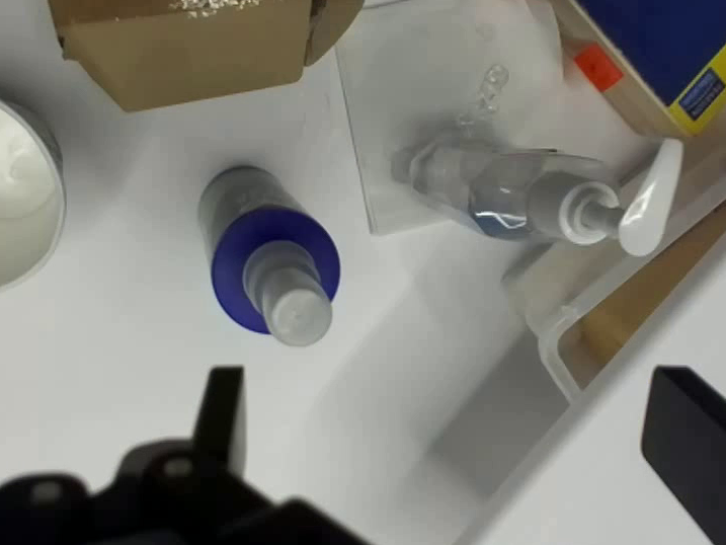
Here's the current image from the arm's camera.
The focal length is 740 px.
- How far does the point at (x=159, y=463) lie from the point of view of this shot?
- The point at (x=159, y=463) sits about 4.4 inches away.
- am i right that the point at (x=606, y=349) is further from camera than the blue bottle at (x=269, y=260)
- Yes.
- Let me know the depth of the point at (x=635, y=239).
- It's 11.4 inches away.
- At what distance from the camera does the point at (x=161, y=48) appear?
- The camera is 13.4 inches from the point at (x=161, y=48).
